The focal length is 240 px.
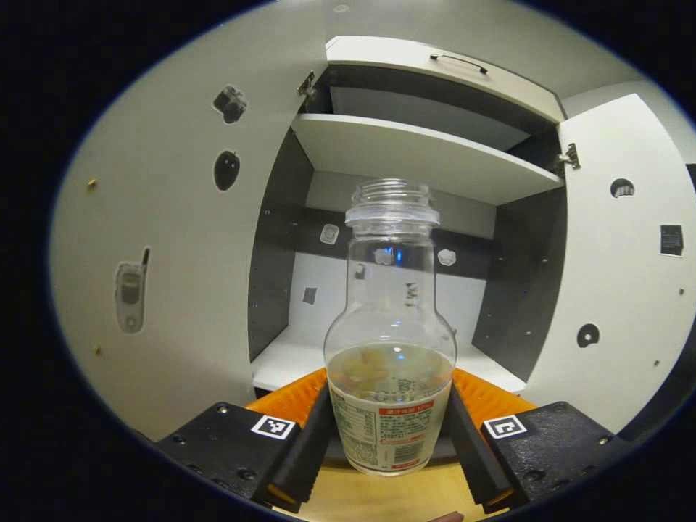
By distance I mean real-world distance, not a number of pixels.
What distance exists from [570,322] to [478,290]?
1.032ft

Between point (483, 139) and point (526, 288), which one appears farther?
point (483, 139)

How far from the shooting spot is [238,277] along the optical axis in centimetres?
24.8

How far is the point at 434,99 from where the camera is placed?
337 mm

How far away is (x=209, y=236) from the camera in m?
0.18

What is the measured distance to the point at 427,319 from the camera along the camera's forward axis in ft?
0.29

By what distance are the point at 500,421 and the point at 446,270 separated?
50.7cm

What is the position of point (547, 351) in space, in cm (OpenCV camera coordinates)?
(30.3, 16.5, 23.4)

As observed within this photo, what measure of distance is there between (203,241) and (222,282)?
59mm

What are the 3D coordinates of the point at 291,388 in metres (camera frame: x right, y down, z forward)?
(-0.036, 0.082, 0.114)

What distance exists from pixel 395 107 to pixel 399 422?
588mm

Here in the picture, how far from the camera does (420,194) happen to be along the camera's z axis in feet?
0.29

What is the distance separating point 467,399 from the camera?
86 millimetres

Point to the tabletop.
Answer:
(391, 500)

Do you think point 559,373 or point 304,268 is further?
point 304,268

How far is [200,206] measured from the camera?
0.16m

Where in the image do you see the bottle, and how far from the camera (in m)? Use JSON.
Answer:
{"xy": [391, 348], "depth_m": 0.081}

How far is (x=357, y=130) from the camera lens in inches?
12.09

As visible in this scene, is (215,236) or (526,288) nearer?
(215,236)

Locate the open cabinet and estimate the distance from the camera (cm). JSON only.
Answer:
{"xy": [427, 152], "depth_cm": 33.5}
